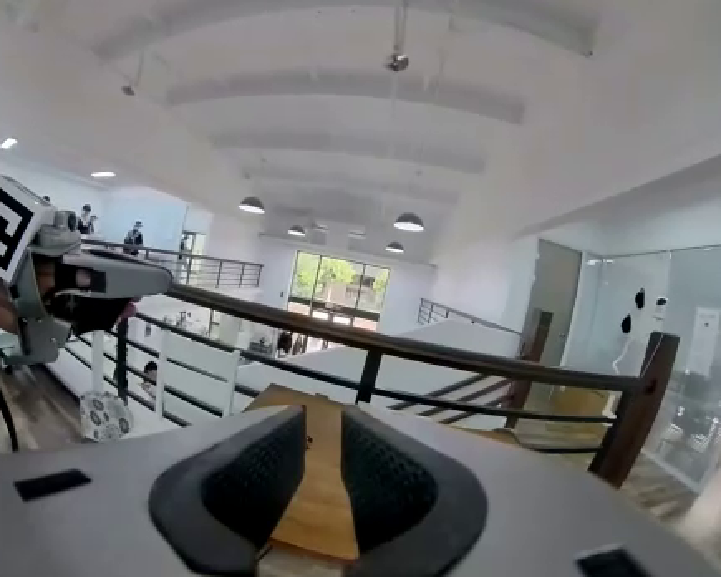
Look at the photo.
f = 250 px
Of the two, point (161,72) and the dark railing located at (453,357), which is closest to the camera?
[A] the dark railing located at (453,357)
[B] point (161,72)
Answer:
[A] the dark railing located at (453,357)
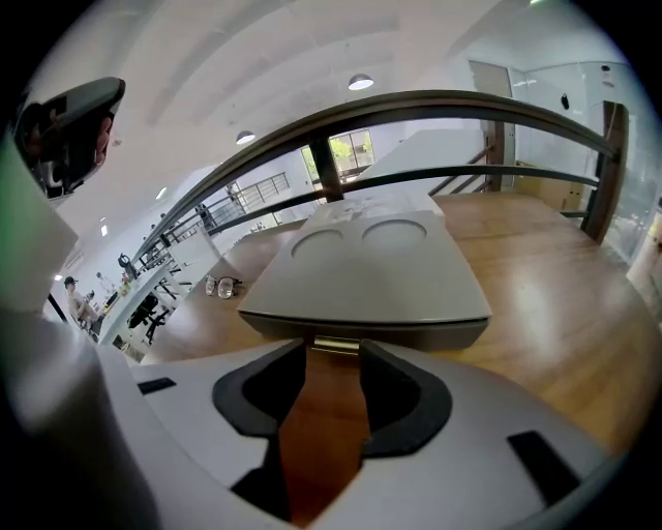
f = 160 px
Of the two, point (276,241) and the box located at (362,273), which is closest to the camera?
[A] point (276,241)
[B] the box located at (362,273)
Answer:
[B] the box located at (362,273)
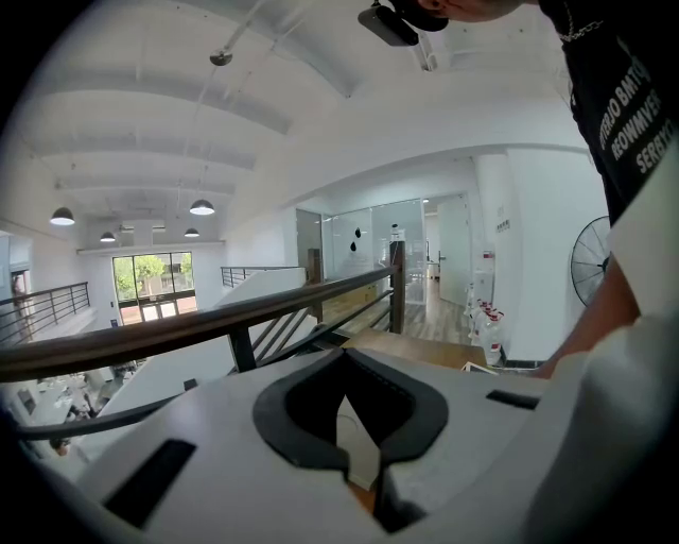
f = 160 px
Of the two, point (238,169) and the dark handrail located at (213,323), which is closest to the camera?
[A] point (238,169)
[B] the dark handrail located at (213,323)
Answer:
[B] the dark handrail located at (213,323)
